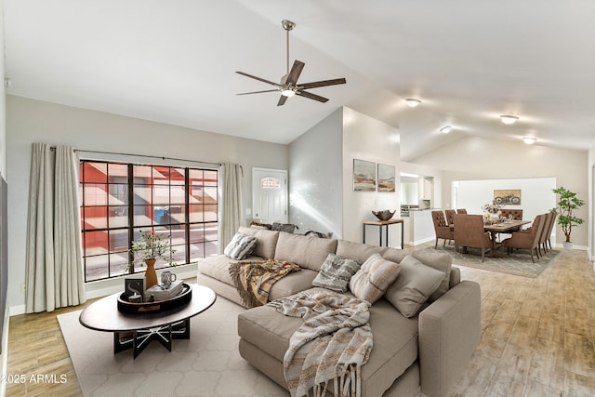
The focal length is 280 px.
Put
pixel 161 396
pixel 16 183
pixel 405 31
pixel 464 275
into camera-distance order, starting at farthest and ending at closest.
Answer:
pixel 464 275
pixel 16 183
pixel 405 31
pixel 161 396

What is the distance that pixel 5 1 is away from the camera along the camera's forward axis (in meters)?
2.32

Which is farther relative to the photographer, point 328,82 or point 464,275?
point 464,275

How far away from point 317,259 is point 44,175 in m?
3.56

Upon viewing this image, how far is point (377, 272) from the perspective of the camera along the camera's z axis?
8.11ft

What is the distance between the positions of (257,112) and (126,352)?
3855mm

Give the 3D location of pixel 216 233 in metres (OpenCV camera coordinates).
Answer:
(-1.59, 0.69, 5.55)

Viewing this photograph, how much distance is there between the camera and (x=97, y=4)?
251 centimetres

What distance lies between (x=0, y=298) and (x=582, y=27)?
13.4ft

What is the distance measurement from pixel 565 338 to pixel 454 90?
3304mm

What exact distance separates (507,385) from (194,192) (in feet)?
16.2

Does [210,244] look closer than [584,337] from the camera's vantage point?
No

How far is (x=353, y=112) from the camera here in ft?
18.7

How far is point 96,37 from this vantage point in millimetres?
2854

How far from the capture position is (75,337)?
9.52ft

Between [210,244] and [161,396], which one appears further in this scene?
[210,244]

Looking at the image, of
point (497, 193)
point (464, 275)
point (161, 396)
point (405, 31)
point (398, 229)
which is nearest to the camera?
point (161, 396)

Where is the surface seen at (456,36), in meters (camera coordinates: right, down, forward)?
(1.44, -1.47, 2.57)

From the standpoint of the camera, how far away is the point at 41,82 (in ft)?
10.9

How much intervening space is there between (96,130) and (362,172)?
462 cm

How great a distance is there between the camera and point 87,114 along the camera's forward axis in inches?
156

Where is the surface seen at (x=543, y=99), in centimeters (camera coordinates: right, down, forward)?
(318, -129, 367)

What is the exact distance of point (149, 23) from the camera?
2.82 m
